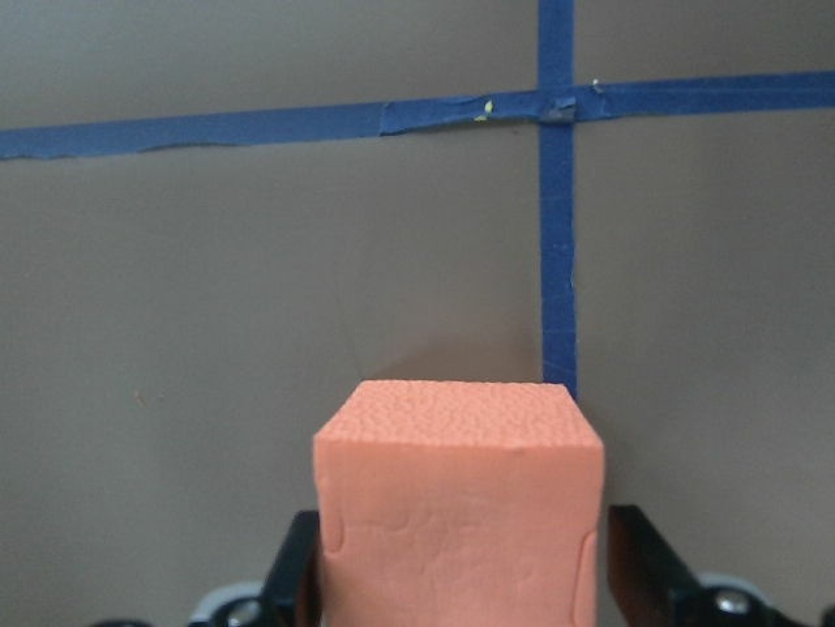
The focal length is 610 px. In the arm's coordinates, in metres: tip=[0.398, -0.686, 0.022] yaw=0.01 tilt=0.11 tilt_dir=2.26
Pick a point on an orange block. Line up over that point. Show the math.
Orange block: pixel (459, 489)
Going straight down, the gripper lands at: (465, 534)
Gap right in the image ≈ -0.001 m
Gap up in the image ≈ 0.024 m
Image right, in the arm's axes = (cos(yaw), sin(yaw)) = (cos(0.01), sin(0.01)) = (1.000, 0.010)
Image up, in the arm's axes = (-sin(yaw), cos(yaw)) = (-0.010, 1.000)
Move = gap right × image right + gap up × image up = -0.001 × (1.000, 0.010) + 0.024 × (-0.010, 1.000) = (-0.001, 0.024) m
Target = tip + move = (0.398, -0.686) + (-0.001, 0.024) = (0.397, -0.662) m
Length of the move = √((-0.001)² + 0.024²) = 0.024 m
Already lined up (within 0.02 m)? 0.024 ≥ 0.02, so no
